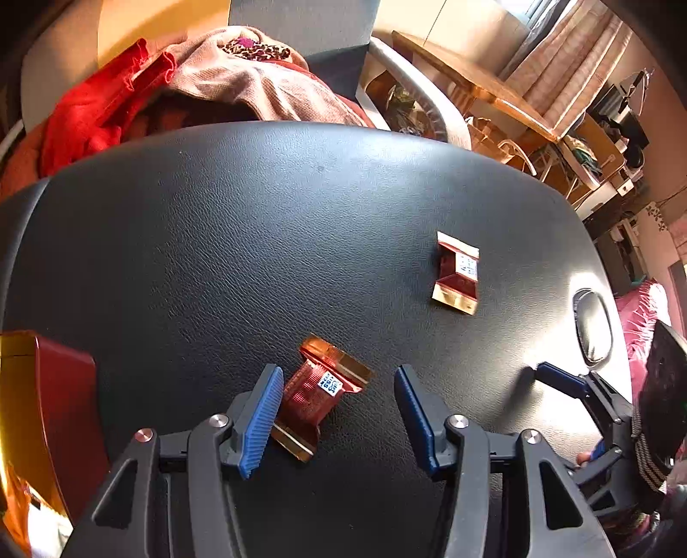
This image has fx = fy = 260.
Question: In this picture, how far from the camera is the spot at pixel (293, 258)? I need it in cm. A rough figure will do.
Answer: 16 cm or so.

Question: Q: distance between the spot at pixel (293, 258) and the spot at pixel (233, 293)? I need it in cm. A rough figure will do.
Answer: Just about 4 cm.

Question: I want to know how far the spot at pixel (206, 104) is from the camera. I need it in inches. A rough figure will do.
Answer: Somewhere near 10 in.

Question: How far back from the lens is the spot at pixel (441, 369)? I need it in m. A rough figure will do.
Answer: I'd say 0.16 m.

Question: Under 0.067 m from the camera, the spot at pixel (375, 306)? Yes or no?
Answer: No

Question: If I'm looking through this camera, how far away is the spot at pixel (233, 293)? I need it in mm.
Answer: I'd estimate 147 mm.

